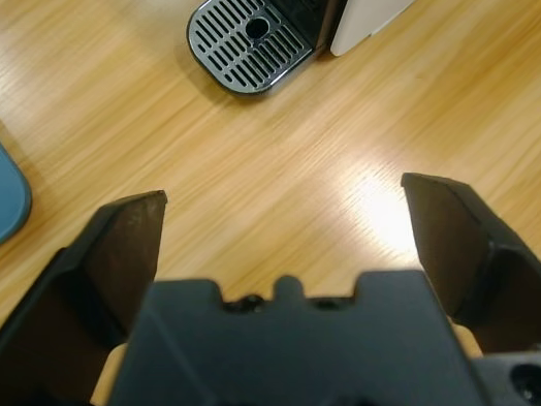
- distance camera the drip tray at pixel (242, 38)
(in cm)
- 24.2 cm
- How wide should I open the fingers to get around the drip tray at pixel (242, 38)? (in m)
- 0.084 m
